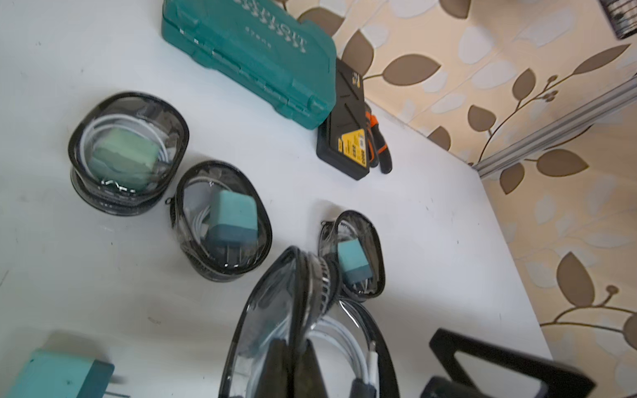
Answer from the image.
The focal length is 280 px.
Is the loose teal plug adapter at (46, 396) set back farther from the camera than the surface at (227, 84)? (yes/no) no
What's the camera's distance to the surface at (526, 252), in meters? 0.758 meters.
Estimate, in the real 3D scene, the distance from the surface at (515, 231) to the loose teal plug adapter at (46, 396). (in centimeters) About 93.0 centimeters apart.
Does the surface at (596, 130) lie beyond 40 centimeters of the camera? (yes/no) yes
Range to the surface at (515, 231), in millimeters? Approximately 788 millimeters.
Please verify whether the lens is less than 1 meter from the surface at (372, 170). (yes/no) yes
